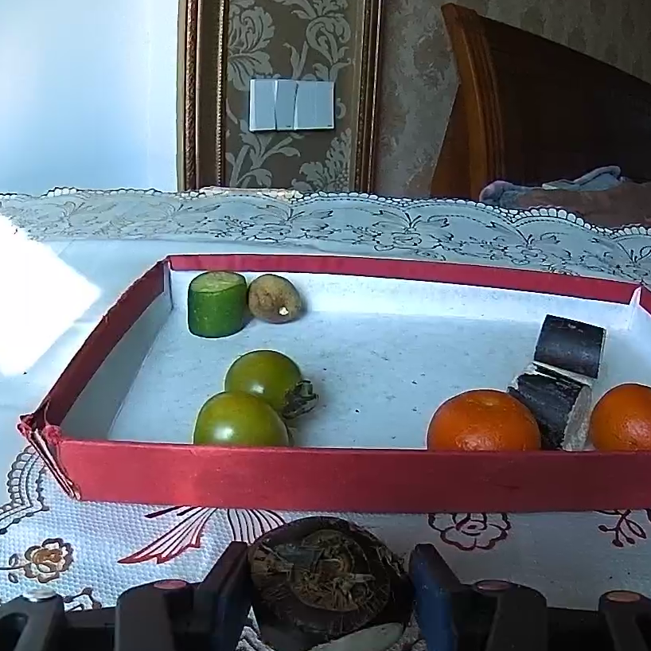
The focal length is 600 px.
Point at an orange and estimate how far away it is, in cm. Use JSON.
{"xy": [477, 420], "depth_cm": 20.9}
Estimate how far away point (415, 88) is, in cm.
112.3
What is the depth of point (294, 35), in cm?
84.9
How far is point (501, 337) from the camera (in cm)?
34.0
